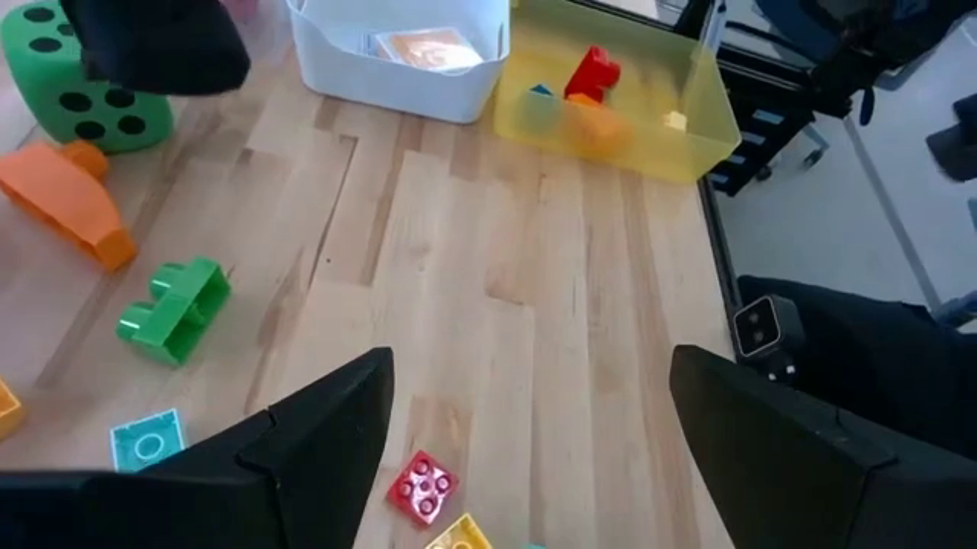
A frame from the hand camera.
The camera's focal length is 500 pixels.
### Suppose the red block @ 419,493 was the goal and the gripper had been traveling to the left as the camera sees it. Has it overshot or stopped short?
stopped short

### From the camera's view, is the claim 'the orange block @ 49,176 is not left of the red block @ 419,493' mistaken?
yes

